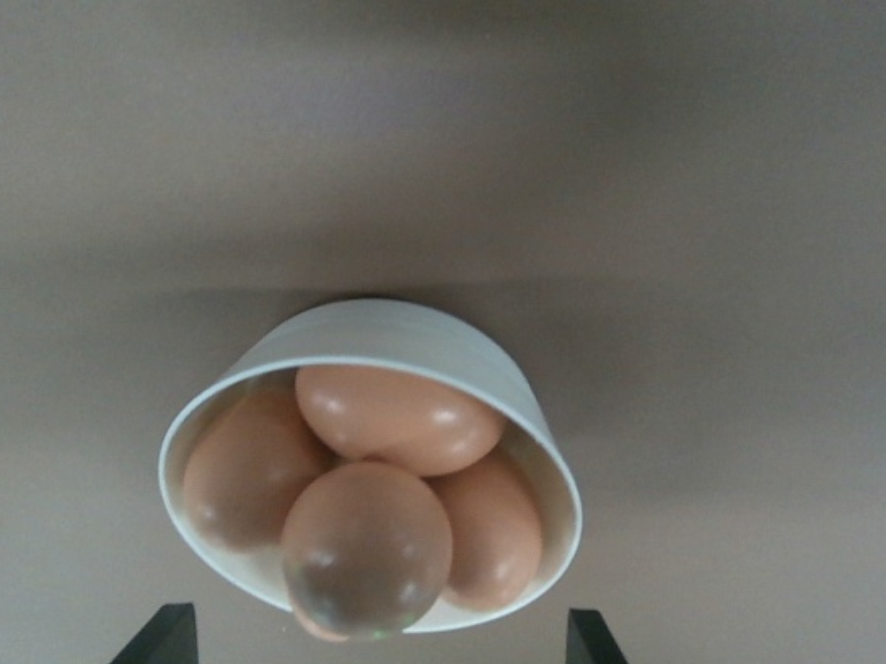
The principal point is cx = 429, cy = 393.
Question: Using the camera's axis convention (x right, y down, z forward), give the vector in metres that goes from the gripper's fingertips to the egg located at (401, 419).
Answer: 0.004, -0.053, -0.006

